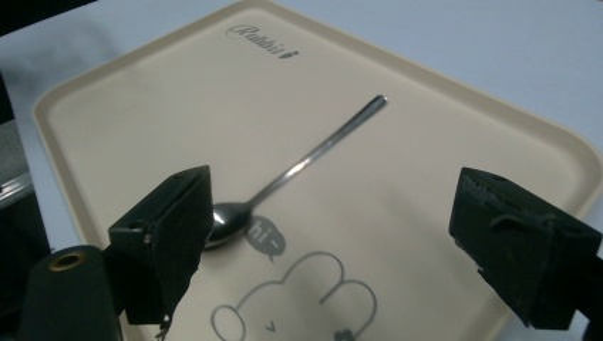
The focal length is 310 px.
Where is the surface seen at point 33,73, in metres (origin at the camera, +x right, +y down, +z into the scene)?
(-0.302, -0.110, 0.347)

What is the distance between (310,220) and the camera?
0.188 m

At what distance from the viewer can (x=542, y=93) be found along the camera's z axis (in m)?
0.233

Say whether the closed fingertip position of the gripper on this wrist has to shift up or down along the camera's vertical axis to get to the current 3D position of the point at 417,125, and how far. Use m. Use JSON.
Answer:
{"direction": "up", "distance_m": 0.039}

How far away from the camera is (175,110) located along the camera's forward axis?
271 millimetres

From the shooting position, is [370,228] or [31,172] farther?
[31,172]

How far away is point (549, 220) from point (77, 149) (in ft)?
1.000

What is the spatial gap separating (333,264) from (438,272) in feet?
0.179

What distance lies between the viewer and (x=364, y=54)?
282mm

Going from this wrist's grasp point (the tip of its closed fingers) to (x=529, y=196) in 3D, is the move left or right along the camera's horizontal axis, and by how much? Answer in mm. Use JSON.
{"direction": "right", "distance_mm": 47}

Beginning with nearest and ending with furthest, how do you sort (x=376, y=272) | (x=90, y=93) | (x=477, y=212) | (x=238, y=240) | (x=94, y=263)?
(x=94, y=263) → (x=477, y=212) → (x=376, y=272) → (x=238, y=240) → (x=90, y=93)

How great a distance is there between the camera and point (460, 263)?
6.34 inches

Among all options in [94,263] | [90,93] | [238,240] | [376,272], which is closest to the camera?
[94,263]

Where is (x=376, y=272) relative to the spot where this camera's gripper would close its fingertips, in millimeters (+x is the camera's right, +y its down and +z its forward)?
(31, 48, 52)

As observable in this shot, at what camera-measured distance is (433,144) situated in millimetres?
213

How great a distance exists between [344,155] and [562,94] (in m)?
0.172

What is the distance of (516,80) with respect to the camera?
245 mm

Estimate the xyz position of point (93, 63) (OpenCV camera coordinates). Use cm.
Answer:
(-23.3, -12.0, 34.4)

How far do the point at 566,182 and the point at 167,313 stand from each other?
221 mm

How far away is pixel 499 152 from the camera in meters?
0.202

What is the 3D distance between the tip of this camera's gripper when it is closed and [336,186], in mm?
90

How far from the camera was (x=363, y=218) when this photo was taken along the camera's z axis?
0.606 ft

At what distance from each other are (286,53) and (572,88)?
23.8cm

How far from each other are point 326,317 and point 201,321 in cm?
6.5

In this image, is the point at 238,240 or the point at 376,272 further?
the point at 238,240

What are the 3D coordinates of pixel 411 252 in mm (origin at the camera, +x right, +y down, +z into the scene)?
(60, 45, 168)

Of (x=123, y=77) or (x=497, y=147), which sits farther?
(x=123, y=77)
